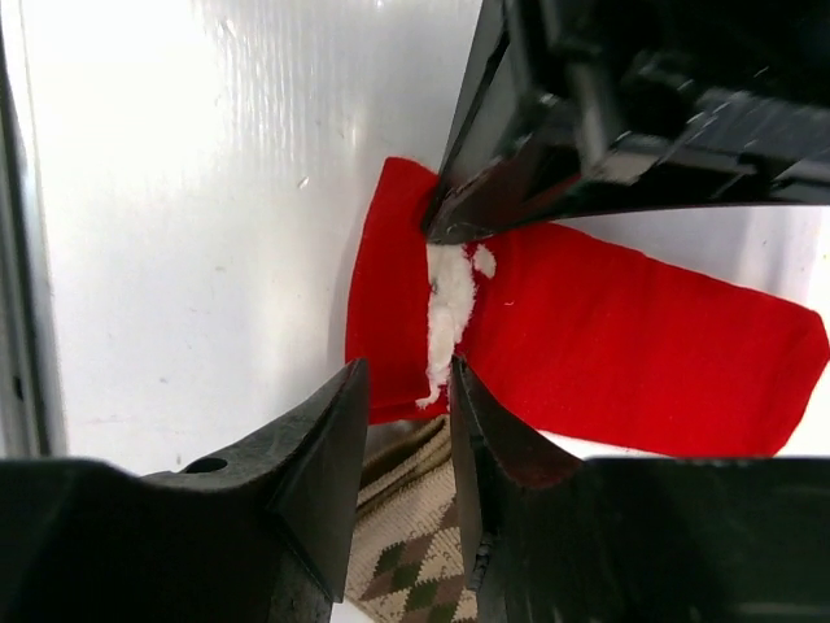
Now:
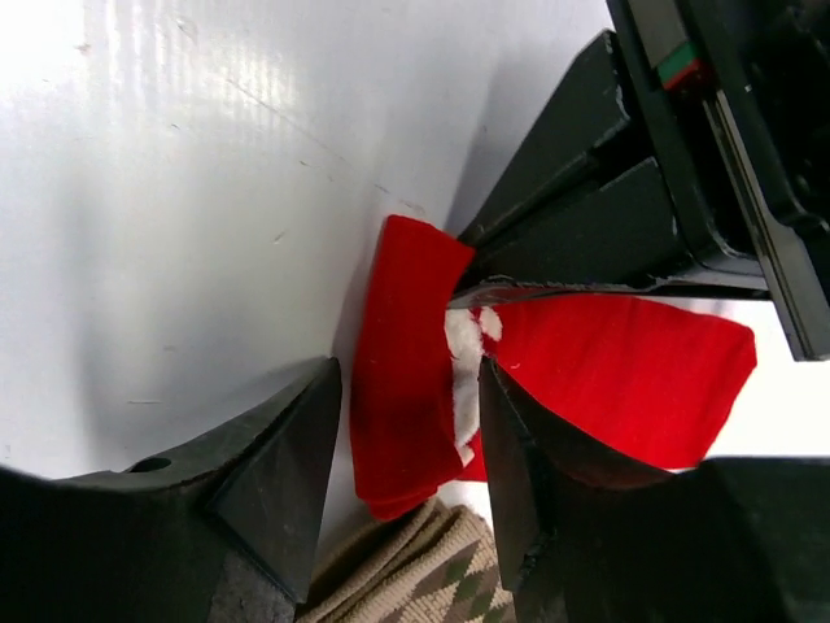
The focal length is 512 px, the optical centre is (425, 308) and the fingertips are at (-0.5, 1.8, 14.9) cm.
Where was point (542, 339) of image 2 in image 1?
[540, 281]
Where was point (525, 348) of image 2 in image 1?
[521, 288]
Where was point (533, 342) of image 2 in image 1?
[529, 283]
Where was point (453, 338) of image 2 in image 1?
[443, 271]
